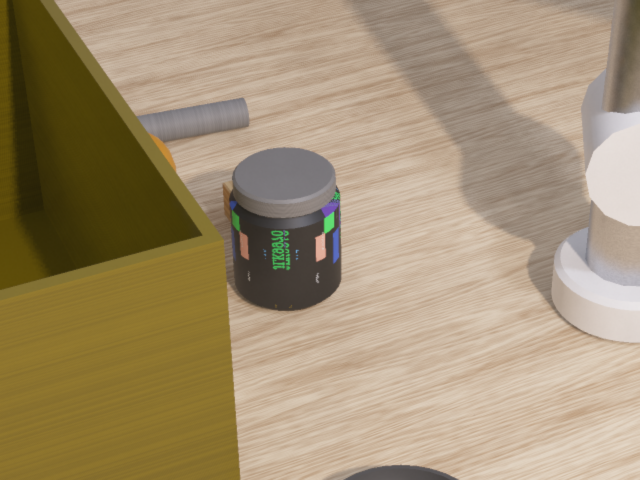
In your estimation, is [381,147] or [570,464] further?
[381,147]

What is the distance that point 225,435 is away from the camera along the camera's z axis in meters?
0.81

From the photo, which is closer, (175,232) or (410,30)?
(175,232)

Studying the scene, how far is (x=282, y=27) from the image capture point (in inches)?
55.42

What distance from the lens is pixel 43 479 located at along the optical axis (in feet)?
2.54

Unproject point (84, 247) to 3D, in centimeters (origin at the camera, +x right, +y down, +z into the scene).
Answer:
(-16.4, 0.5, 104.5)

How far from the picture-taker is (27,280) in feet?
3.56

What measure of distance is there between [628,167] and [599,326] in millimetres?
125

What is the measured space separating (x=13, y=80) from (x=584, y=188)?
1.457 ft

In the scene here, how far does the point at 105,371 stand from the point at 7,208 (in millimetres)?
420

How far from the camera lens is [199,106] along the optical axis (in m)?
1.24

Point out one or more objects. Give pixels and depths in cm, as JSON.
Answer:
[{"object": "jar", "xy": [286, 228], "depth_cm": 100.5}]

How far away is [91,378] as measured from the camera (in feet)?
2.47

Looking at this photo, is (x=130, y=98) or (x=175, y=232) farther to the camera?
(x=130, y=98)

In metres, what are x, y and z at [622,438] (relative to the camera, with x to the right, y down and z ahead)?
(0.190, 0.124, 0.940)

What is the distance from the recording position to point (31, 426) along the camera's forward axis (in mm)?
754

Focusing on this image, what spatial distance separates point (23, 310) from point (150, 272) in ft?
0.21

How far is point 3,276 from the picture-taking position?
108.8 centimetres
